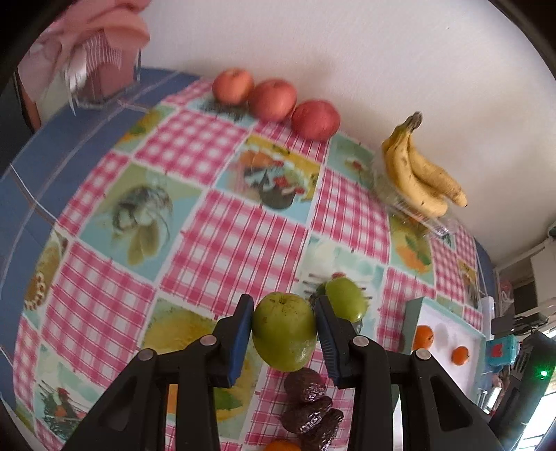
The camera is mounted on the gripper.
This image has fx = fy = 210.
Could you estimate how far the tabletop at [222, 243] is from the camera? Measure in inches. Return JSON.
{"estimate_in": 8.3}

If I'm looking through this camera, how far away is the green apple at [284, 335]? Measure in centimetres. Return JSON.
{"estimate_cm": 9.5}

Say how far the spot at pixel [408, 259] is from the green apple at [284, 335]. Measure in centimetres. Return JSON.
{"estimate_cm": 27.2}

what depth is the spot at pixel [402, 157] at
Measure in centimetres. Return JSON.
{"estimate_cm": 24.7}

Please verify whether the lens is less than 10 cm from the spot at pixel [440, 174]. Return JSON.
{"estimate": false}

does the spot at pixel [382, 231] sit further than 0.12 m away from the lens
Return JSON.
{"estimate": true}

